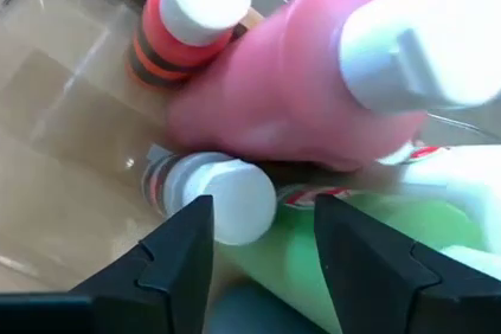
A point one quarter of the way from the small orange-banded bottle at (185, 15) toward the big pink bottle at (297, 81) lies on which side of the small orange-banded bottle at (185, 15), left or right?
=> right
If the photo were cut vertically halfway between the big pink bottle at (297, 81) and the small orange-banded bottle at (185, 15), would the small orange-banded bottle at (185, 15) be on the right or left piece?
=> left
